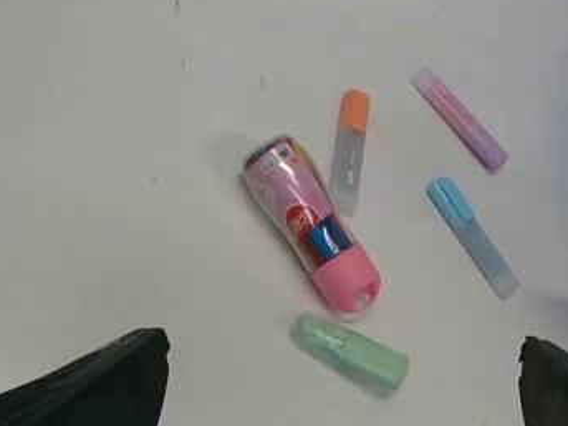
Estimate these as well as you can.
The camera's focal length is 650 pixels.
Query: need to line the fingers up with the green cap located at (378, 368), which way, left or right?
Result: Right.
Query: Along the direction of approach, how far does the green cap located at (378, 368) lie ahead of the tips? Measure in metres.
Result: Approximately 0.164 metres.
